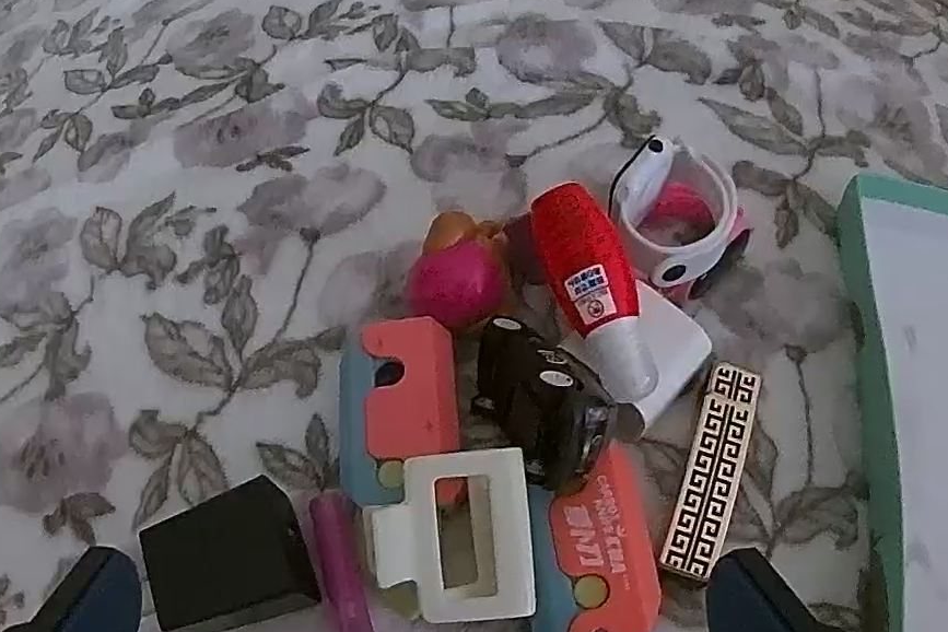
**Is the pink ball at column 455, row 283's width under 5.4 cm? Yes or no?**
Yes

